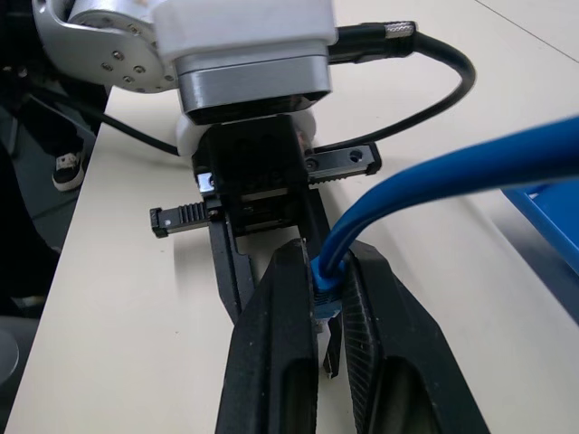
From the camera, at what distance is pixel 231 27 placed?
0.086m

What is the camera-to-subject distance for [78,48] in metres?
0.163

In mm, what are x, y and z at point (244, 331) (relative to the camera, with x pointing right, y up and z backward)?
(-8, -21, -67)

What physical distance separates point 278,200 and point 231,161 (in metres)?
0.025

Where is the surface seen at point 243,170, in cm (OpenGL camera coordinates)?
(-1.5, 1.7, -13.1)

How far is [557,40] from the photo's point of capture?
30.2 cm

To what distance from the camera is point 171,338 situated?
0.519 feet

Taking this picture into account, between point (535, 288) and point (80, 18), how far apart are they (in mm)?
239

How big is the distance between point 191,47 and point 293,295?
0.063 m

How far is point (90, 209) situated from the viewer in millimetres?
213

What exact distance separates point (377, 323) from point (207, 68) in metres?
0.071

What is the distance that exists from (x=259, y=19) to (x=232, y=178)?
58mm

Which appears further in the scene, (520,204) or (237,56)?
(520,204)

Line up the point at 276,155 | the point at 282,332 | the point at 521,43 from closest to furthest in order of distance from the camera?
1. the point at 282,332
2. the point at 276,155
3. the point at 521,43

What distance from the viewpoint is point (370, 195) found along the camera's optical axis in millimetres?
61

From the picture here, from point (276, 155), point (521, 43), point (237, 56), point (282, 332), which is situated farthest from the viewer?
point (521, 43)

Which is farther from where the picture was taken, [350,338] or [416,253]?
[416,253]

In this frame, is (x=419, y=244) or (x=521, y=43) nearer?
(x=419, y=244)

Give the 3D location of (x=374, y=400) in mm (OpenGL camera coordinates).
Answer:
(16, -33, -64)

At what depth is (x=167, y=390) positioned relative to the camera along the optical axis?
147 millimetres

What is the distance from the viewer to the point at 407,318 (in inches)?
2.58

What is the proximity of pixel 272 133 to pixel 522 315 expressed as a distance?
0.455 ft

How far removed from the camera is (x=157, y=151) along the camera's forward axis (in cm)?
23.7
